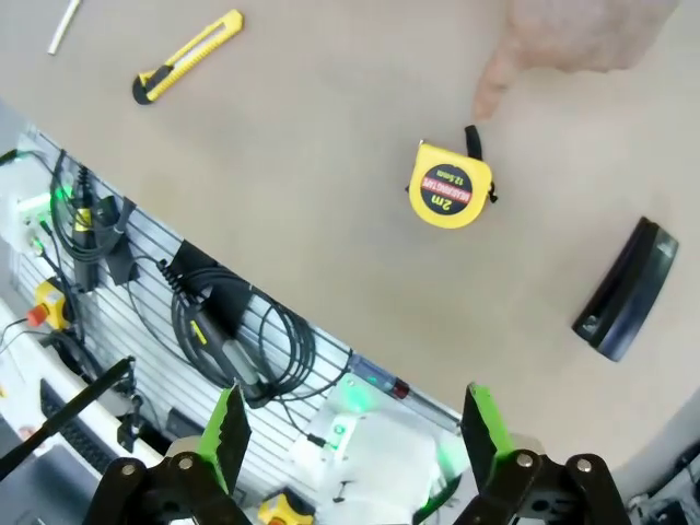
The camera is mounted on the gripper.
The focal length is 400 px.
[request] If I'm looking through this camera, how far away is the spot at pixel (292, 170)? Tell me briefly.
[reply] The depth is 33.7 centimeters.
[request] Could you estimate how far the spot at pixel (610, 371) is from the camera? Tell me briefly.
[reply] 31.5 centimeters.
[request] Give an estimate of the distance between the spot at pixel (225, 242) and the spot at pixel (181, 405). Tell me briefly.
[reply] ~45.5 centimeters
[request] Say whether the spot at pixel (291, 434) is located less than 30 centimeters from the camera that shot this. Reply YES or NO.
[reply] NO.
